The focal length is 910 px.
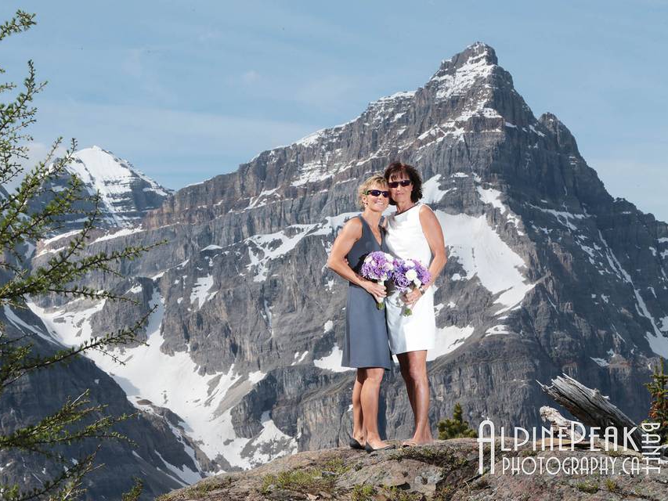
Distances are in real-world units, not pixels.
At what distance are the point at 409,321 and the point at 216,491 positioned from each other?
4158 mm

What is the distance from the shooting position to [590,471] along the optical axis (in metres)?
11.9

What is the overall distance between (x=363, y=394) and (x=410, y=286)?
2104 mm

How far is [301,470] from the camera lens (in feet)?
47.7

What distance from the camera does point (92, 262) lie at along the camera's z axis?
12.1m

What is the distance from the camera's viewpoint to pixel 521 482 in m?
12.1

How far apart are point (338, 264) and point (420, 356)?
80.3 inches

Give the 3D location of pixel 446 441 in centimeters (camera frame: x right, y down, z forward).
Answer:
(182, 308, 1470)

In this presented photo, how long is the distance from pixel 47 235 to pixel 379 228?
18.4 ft

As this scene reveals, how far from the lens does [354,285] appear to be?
15.4m

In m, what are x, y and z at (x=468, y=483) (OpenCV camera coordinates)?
(1.88, 3.26, 12.73)

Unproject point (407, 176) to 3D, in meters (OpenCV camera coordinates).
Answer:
(1.26, -1.27, 15.60)

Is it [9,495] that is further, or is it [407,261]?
[407,261]

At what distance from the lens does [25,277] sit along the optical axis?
41.5 ft

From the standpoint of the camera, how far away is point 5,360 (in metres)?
12.1

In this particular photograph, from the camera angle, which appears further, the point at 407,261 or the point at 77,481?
the point at 407,261

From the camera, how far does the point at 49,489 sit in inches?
475

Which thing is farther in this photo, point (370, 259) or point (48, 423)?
point (370, 259)

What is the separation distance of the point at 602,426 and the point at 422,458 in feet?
9.99

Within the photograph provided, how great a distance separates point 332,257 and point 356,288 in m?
0.66

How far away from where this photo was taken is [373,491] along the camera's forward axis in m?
12.9
